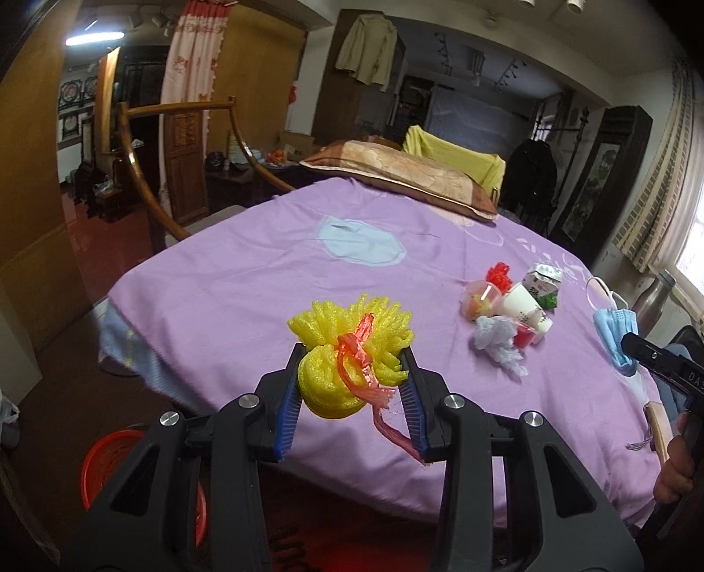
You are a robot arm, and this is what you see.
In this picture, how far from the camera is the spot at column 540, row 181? roughly 196.6 cm
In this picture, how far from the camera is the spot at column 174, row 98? roughly 108.4 cm
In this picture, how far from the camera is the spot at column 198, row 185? roughly 88.4 cm
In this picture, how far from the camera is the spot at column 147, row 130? roughly 232.2 cm
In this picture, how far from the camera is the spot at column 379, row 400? roughly 8.7 cm
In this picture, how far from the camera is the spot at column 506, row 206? roughly 278.8 cm
